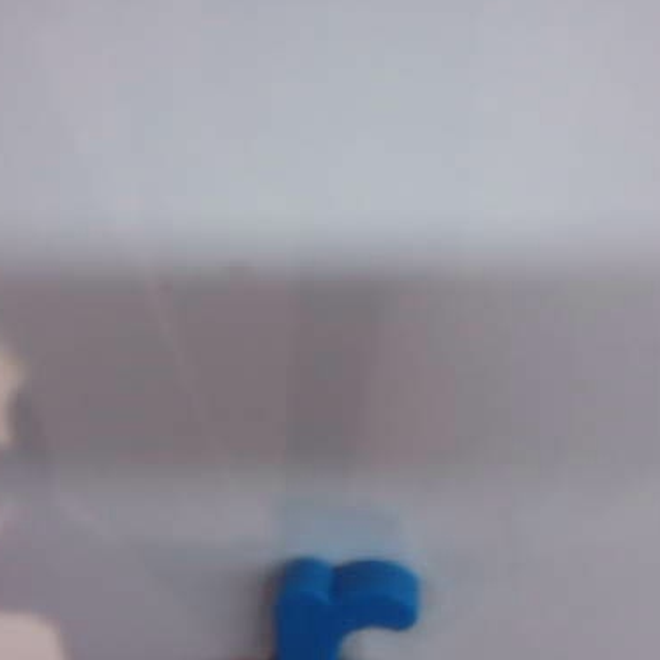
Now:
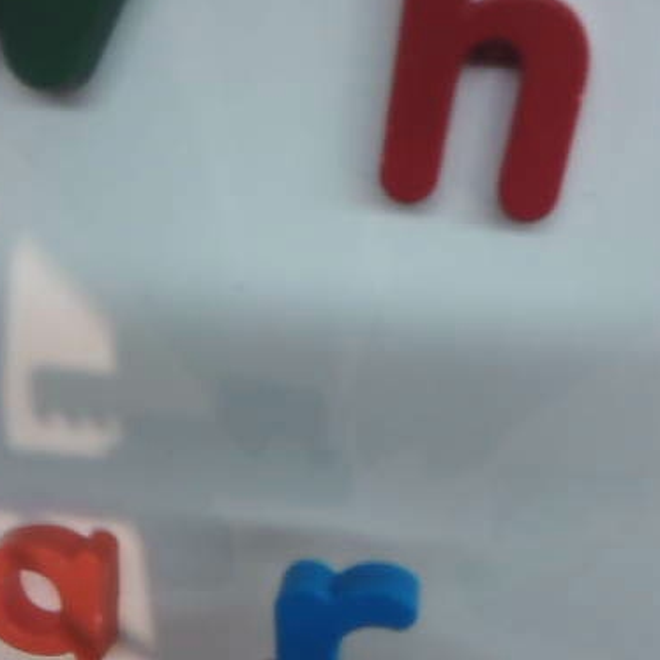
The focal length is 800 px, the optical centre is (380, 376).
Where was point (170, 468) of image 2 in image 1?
out of view
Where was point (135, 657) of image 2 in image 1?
out of view
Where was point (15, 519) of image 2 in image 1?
out of view
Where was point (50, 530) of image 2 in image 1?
out of view
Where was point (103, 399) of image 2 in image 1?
out of view
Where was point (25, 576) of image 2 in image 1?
out of view
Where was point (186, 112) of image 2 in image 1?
out of view
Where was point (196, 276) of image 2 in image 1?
out of view
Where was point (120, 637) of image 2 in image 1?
out of view
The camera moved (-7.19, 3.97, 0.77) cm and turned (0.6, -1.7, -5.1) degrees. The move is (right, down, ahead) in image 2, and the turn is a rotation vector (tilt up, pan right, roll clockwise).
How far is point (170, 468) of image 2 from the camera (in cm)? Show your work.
Same point in image 1: out of view, so can't triangulate
Estimated depth ~ 11.5 cm
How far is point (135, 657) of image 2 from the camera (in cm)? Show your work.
Same point in image 1: out of view, so can't triangulate
Estimated depth ~ 13.2 cm
